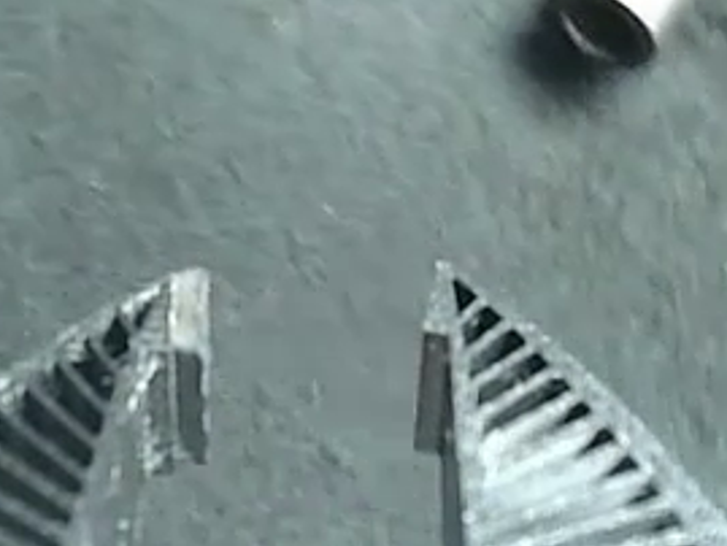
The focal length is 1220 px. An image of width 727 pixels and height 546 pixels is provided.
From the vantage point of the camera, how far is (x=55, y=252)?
151 millimetres

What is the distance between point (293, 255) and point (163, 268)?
0.017 m

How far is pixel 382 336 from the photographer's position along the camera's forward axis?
0.162m

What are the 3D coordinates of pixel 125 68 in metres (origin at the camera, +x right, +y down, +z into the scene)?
(-0.031, -0.027, 0.157)

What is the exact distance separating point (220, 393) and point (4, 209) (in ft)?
0.116

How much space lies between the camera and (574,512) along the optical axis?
3.76 inches

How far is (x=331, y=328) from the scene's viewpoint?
0.525ft

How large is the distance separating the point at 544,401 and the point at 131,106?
0.074 meters

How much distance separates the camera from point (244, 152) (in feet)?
0.525

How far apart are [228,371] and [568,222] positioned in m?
0.053

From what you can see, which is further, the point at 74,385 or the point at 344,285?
the point at 344,285

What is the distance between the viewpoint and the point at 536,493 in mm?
97

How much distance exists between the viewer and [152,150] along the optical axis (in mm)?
156

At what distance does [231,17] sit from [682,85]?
0.069 metres

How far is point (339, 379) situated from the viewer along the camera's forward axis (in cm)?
15.9

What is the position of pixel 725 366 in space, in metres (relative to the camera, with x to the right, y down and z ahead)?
(0.051, 0.013, 0.177)

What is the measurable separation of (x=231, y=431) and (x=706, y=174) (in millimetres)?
80

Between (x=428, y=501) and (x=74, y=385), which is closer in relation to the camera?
(x=74, y=385)

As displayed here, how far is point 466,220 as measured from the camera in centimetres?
16.8

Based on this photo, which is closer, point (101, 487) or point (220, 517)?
point (101, 487)

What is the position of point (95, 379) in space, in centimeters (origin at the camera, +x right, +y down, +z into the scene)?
(-2.5, 1.0, 11.5)
